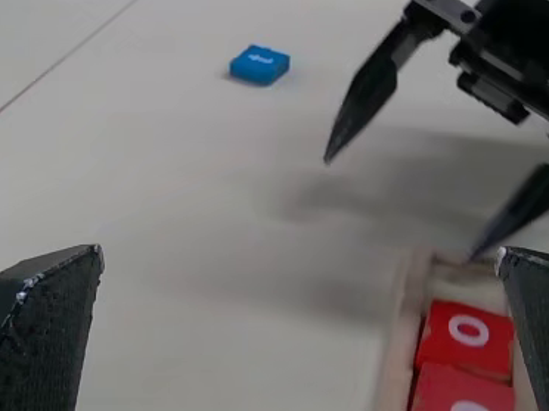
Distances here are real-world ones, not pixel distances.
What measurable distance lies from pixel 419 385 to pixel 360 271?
6.3 cm

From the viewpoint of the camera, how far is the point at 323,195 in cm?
28.5

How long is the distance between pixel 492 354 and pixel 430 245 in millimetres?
66

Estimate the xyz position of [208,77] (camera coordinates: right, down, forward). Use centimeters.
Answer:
(-4.3, -8.5, 38.6)

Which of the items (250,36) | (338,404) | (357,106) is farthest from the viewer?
(250,36)

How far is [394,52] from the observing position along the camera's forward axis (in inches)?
10.50

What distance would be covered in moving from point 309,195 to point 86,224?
0.11 meters

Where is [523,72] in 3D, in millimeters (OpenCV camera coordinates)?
(102, -55, 243)

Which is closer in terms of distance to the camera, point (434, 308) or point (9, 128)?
point (434, 308)

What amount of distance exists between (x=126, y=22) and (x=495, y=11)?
11.92 inches

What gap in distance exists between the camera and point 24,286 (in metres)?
0.07

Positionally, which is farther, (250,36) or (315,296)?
(250,36)

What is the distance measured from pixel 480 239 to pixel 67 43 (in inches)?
12.60

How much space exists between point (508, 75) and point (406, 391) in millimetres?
141

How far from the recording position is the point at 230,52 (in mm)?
418

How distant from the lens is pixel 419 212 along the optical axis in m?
0.28

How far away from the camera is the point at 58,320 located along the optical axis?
0.08m

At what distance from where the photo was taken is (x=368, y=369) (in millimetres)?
209

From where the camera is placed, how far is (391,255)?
255mm

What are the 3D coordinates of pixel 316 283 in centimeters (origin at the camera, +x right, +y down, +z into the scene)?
(1.7, 3.3, 24.0)

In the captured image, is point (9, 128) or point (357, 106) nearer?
point (357, 106)

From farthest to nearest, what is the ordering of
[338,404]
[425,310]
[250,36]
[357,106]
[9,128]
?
[250,36], [9,128], [357,106], [425,310], [338,404]

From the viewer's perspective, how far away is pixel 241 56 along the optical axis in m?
0.39
